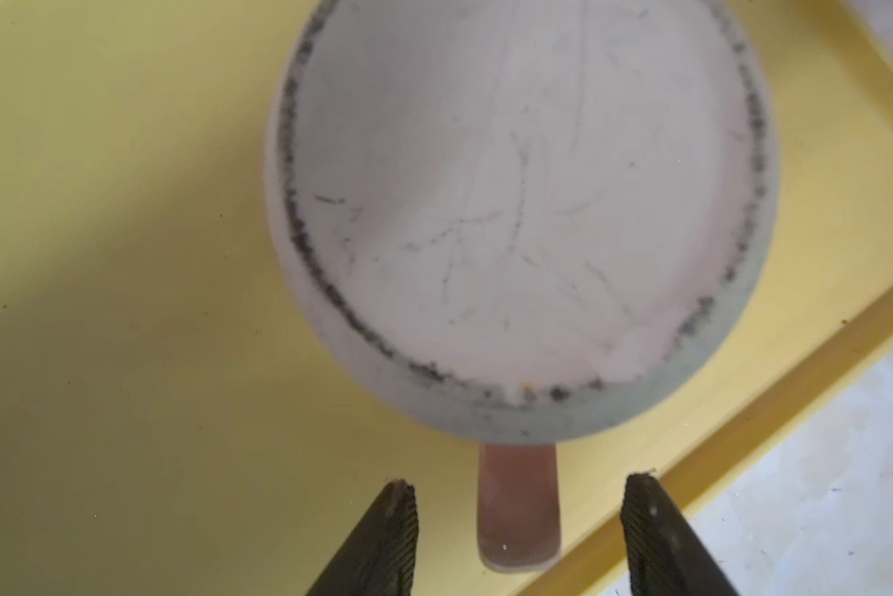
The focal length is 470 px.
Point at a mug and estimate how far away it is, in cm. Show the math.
Position in the image: (519, 157)
Opposite edges: (303, 32), (742, 310)
Size in the image = √((742 - 303)² + (310 - 32)²) = 520 px
Physical size ≈ 7.1 cm
Depth = focal length × physical size / size in the image = 470 × 7.1 / 520 = 6.4 cm
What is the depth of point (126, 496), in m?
0.15
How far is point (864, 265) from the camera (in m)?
0.16
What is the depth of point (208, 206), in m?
0.16
